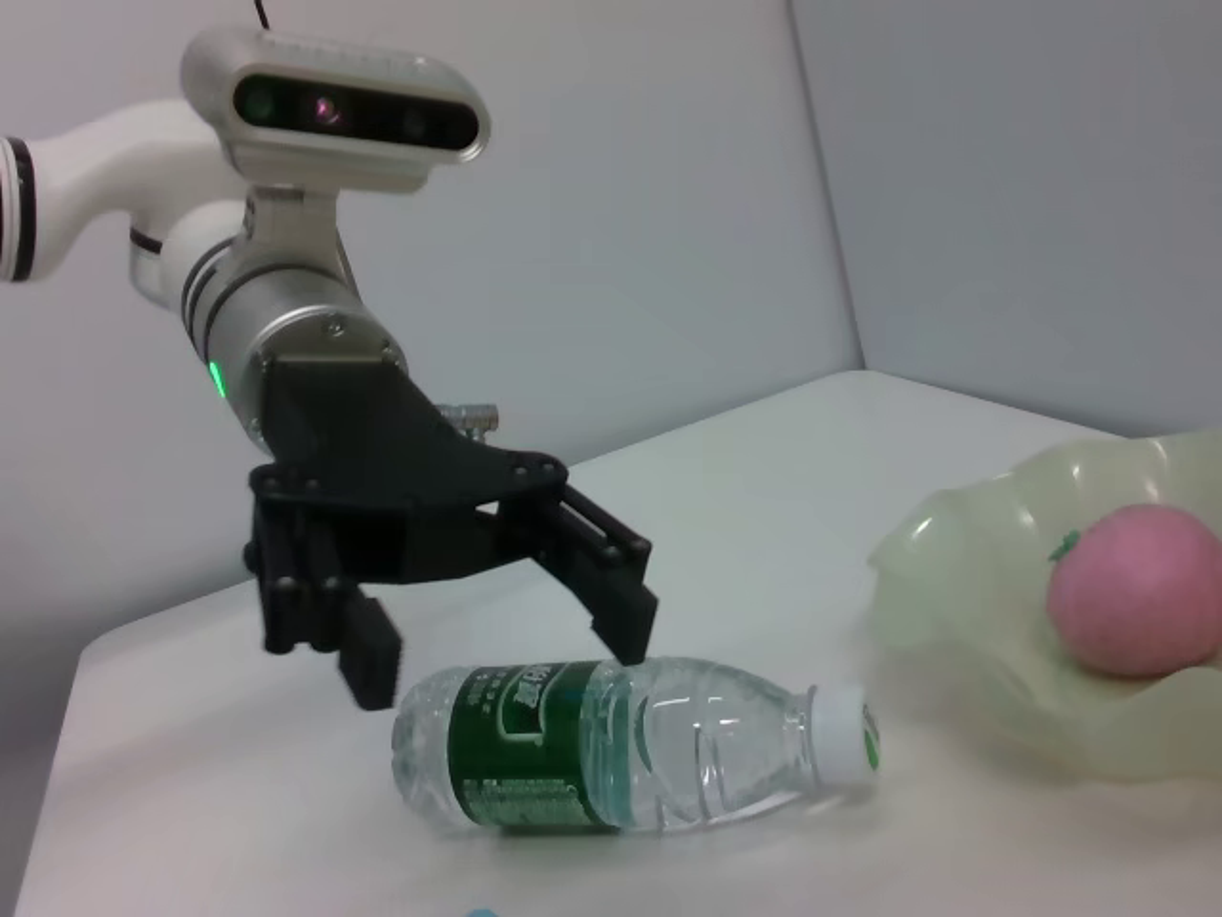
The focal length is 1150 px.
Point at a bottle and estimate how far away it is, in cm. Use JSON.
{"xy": [631, 746], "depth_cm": 39.7}
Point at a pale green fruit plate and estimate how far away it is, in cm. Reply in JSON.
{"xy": [953, 610], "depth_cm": 47.1}
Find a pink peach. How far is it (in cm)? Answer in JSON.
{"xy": [1135, 591], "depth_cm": 41.1}
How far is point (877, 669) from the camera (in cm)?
48.7
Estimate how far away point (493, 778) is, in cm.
41.3
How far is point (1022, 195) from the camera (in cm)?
67.6
